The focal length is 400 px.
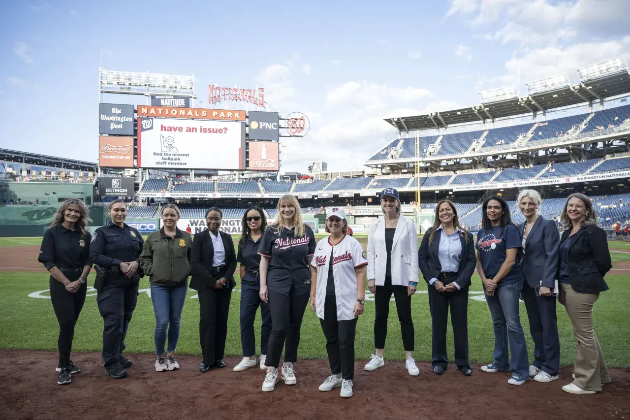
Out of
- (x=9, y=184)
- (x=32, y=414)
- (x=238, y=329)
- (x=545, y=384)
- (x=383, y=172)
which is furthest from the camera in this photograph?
(x=383, y=172)

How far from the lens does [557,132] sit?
1780 inches

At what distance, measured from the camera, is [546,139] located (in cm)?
4516

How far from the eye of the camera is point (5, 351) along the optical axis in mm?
5691

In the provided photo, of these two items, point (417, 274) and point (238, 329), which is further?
point (238, 329)

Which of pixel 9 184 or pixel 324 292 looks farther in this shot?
pixel 9 184

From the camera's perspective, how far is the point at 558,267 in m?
4.51

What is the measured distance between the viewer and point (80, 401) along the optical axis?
13.3 ft

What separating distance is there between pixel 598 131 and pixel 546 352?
45.9 metres

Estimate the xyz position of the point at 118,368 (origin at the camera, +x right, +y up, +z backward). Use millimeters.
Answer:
(-2318, -1873, -4738)

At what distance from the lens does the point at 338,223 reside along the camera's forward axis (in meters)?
4.35

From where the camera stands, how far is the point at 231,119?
50.2 metres

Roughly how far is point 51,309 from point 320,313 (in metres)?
6.84

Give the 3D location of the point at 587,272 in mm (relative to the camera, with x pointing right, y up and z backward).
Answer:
(2901, -665, -4262)

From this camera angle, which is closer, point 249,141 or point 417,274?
point 417,274

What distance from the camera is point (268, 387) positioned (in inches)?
168

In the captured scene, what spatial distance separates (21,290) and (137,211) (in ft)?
142

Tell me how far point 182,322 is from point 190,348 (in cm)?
167

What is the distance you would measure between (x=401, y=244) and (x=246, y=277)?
1.99 m

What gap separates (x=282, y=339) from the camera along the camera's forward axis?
440 centimetres

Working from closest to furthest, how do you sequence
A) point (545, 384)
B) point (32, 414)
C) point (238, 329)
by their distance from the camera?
point (32, 414) → point (545, 384) → point (238, 329)

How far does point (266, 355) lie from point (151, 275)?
171 centimetres

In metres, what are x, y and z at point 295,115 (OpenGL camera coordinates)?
(-2.60, 12.25, -52.25)
